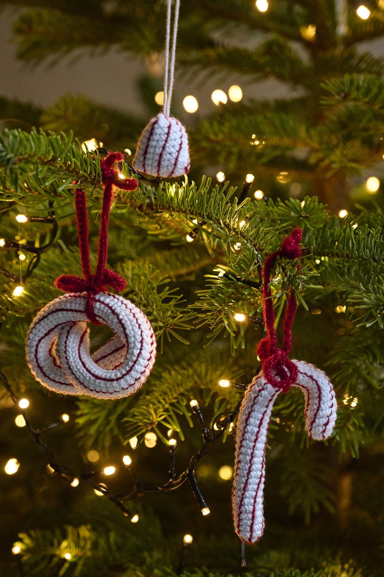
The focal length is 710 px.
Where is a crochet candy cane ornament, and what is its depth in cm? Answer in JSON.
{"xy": [264, 401], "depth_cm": 41.8}
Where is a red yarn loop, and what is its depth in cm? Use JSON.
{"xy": [84, 247], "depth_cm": 43.6}
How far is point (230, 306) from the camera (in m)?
0.439
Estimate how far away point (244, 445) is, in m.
0.419
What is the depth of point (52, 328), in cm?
42.9
